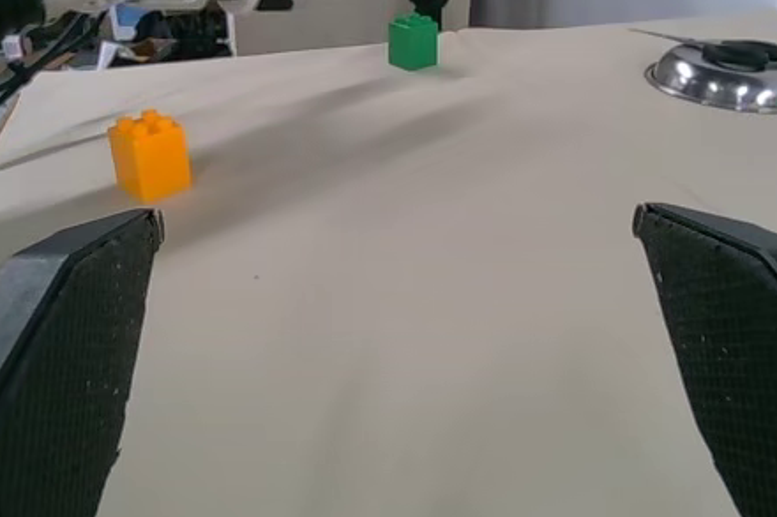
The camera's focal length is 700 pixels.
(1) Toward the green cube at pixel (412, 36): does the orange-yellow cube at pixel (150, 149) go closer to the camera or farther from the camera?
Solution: farther
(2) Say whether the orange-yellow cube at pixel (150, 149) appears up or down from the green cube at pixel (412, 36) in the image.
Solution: down
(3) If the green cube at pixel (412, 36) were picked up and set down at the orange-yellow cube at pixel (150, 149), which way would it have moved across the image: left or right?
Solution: left
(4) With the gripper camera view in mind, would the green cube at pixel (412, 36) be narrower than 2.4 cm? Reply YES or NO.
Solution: NO
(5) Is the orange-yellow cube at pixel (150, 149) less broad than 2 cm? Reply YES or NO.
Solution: NO
